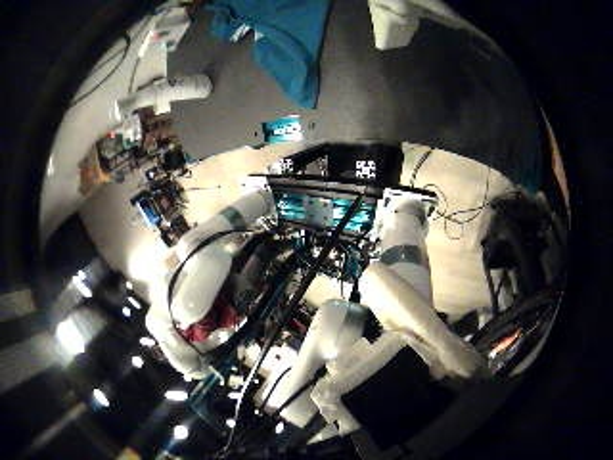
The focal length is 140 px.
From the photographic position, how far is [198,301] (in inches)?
9.18

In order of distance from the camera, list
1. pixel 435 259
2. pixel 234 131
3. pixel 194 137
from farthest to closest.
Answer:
pixel 435 259 > pixel 194 137 > pixel 234 131

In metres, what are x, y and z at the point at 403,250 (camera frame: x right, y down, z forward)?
(0.161, 0.037, 0.209)

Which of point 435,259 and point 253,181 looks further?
point 435,259

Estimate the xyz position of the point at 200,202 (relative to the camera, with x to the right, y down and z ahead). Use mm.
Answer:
(-2215, -531, 2628)

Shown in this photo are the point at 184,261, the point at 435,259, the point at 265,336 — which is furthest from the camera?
the point at 435,259

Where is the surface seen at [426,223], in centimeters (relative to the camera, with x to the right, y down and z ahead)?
(27.7, -0.9, 27.2)

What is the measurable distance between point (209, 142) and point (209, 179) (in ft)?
6.709

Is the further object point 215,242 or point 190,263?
point 215,242

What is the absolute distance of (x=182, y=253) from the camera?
10.91 inches

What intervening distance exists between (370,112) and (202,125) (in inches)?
19.09

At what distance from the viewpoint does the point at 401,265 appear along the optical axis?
186 mm

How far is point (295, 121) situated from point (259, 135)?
9.0 cm

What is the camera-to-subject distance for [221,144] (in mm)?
349

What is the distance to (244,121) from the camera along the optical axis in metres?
0.272

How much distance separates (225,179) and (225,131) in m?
1.719

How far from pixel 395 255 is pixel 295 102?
306mm

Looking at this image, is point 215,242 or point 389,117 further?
point 215,242

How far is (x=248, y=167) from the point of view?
1433 mm

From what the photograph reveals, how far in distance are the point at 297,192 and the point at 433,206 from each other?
13.81 inches

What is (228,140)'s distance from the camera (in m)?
0.328

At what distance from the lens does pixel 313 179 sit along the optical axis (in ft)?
1.238

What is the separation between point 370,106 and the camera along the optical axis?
0.525 feet
